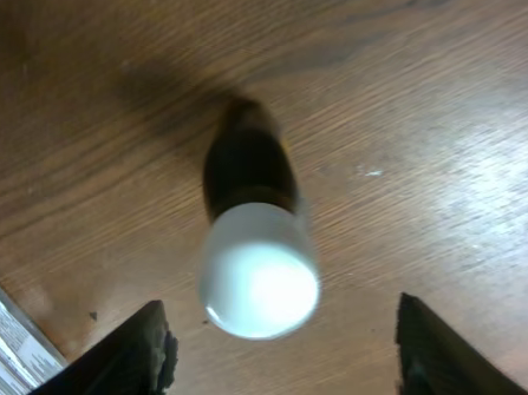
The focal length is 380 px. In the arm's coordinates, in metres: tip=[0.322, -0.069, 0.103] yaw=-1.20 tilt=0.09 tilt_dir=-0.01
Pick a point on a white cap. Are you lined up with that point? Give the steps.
White cap: pixel (259, 284)
Spot straight below the gripper: (266, 321)
Gap right in the picture: about -0.002 m
Gap up in the picture: about 0.011 m
Picture right, in the arm's axes = (cos(yaw), sin(yaw)) = (cos(-1.20), sin(-1.20)) = (0.362, -0.932)
Picture up, in the arm's axes = (-sin(yaw), cos(yaw)) = (0.932, 0.362)
Move = gap right * picture right + gap up * picture up = -0.002 * (0.362, -0.932) + 0.011 * (0.932, 0.362) = (0.010, 0.006) m
Goal = tip + move = (0.322, -0.069) + (0.010, 0.006) = (0.332, -0.063) m
Length of the move = sqrt(0.010^2 + 0.006^2) = 0.012 m
Lined up (within 0.02 m)? 0.012 < 0.02, so yes
